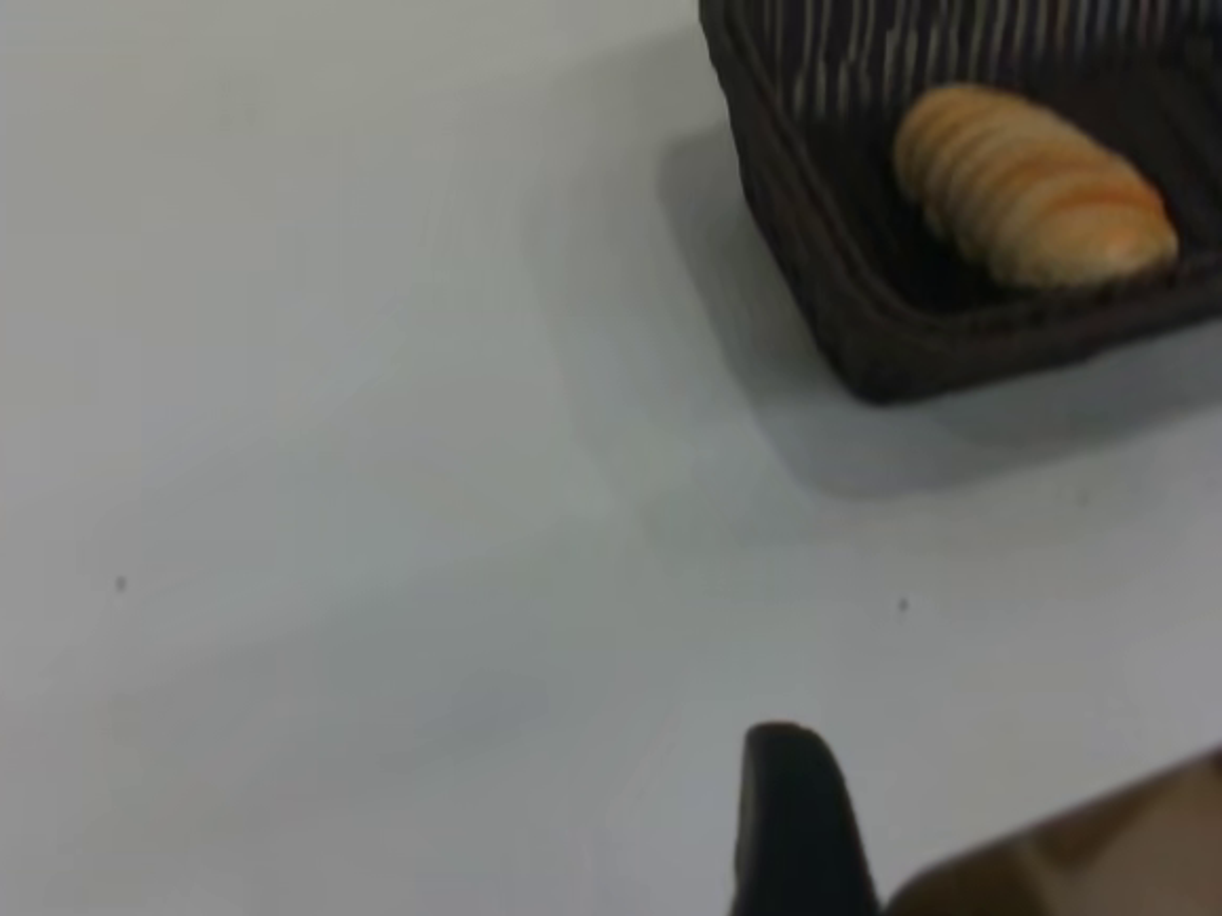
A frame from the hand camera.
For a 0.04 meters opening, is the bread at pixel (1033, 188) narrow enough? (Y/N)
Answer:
N
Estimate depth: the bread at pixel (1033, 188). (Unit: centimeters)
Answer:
47 centimeters
